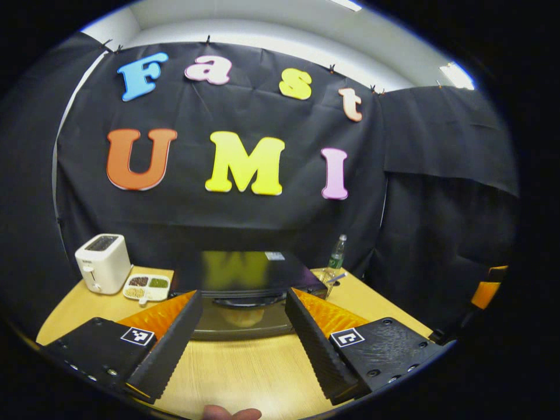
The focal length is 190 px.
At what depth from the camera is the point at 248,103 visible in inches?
27.72

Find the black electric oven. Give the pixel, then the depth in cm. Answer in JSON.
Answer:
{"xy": [242, 271], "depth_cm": 37.4}

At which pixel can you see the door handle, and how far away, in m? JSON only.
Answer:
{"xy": [248, 302], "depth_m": 0.274}

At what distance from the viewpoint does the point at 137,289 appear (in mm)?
386

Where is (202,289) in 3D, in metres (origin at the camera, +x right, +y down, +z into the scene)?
(-0.131, 0.159, 0.277)

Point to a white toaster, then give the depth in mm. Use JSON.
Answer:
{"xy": [102, 262], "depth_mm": 301}

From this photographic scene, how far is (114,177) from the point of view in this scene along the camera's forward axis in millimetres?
504

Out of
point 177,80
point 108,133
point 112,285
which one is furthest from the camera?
point 177,80

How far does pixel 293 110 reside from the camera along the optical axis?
2.580ft

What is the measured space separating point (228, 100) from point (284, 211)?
0.621m

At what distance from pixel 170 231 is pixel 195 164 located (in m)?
0.313

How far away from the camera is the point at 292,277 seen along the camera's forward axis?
0.374 m

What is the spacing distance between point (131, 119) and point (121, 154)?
0.605ft

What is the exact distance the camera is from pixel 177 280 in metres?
0.288

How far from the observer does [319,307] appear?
0.372 feet

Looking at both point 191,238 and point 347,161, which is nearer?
point 191,238

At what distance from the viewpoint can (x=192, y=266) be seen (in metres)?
0.354

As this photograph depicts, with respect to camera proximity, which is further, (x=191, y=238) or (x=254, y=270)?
(x=191, y=238)

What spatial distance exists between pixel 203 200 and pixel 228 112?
0.449 m

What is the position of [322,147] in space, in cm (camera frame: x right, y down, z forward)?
(21.5, -34.5, 85.1)
